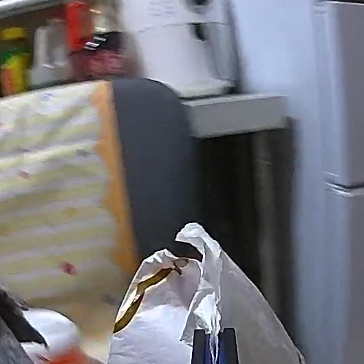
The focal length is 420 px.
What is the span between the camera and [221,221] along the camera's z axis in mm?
1076

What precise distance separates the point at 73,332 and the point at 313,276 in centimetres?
43.2

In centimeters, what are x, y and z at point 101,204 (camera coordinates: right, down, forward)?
(-10.4, 2.8, 54.2)

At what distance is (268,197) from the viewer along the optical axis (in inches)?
28.08

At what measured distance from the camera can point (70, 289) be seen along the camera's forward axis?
53.7cm

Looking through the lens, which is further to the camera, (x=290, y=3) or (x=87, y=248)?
(x=290, y=3)

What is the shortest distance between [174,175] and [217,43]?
37.6 centimetres

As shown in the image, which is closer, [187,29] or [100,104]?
[100,104]

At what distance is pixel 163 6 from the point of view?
798mm

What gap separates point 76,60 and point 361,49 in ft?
1.66

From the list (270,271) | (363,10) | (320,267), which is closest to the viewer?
(363,10)

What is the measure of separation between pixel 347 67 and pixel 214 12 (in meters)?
0.38

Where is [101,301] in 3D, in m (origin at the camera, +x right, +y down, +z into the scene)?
(-0.111, 0.160, 0.552)

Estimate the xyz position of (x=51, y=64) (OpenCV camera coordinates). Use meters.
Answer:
(-0.287, -0.262, 0.882)

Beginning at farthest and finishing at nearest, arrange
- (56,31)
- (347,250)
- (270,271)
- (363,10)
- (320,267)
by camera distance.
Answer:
(56,31) > (270,271) > (320,267) > (347,250) > (363,10)

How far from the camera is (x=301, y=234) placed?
0.73 metres

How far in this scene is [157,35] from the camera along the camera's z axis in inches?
31.92

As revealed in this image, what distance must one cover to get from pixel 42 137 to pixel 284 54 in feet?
1.34

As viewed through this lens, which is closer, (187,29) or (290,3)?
(290,3)

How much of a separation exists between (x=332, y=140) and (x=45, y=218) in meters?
0.41

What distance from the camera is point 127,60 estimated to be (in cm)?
80.8

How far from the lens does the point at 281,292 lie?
78.3 centimetres

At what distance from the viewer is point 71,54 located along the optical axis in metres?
0.78
